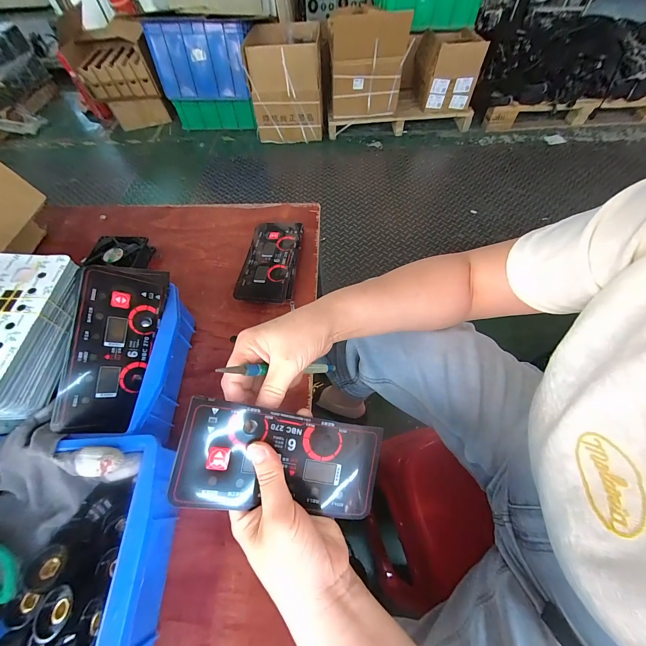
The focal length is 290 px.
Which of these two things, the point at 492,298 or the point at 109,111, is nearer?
the point at 492,298

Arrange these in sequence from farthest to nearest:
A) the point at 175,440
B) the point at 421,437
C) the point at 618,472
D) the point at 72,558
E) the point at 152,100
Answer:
the point at 152,100
the point at 421,437
the point at 175,440
the point at 72,558
the point at 618,472

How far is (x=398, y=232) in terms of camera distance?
57.57 inches

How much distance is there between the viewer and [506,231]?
57.49 inches

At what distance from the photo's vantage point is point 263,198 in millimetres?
1659

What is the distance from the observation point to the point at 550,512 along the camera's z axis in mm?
234

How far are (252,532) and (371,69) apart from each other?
2163mm

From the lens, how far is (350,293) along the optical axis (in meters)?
0.283

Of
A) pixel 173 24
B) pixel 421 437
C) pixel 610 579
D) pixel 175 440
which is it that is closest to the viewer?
pixel 610 579

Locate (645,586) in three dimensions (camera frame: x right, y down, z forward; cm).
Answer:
(18.1, 14.8, 16.1)

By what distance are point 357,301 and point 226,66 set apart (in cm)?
199.4

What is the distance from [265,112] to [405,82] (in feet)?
2.923

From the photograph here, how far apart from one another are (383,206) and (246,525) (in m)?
1.597

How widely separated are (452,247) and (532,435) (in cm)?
130.9

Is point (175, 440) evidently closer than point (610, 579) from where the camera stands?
No

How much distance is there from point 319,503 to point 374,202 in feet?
5.195

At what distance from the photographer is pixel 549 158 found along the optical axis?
1.832 m

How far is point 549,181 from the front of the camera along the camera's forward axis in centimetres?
166.9

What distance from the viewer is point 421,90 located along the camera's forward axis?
1.811 m

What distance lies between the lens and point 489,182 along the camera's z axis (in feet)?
5.490

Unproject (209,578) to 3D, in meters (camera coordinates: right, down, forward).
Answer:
(-0.103, 0.230, 0.260)

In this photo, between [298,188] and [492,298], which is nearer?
[492,298]

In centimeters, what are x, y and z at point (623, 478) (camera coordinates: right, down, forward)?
(20.6, 10.7, 19.7)
